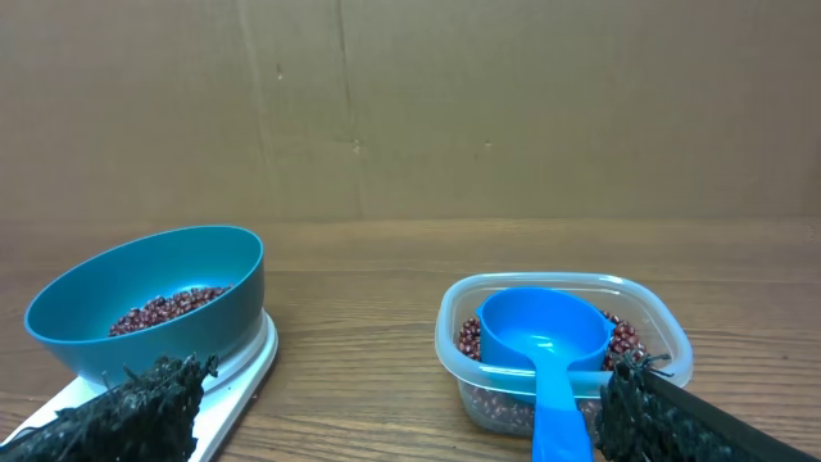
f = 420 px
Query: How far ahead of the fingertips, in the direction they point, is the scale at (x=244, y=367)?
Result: The scale at (x=244, y=367): 18.8 centimetres.
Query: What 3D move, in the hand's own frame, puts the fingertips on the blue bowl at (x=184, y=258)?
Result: The hand-frame displacement from the fingertips to the blue bowl at (x=184, y=258) is 22.2 centimetres left, 12.6 centimetres down and 28.6 centimetres forward.
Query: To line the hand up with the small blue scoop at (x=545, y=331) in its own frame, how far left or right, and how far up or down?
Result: Move the gripper 10.6 centimetres right and 13.4 centimetres down.
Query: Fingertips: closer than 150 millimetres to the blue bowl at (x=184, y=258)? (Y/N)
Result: N
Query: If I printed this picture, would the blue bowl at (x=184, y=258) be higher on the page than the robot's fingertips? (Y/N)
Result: Y.
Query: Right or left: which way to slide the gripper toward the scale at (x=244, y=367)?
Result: I'm going with left.
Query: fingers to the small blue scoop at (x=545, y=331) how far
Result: About 25.3 centimetres.
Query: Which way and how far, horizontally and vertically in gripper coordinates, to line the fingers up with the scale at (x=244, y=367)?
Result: Aligning the claw with the scale at (x=244, y=367) in the gripper's own frame takes 13.4 centimetres left and 17.3 centimetres down.
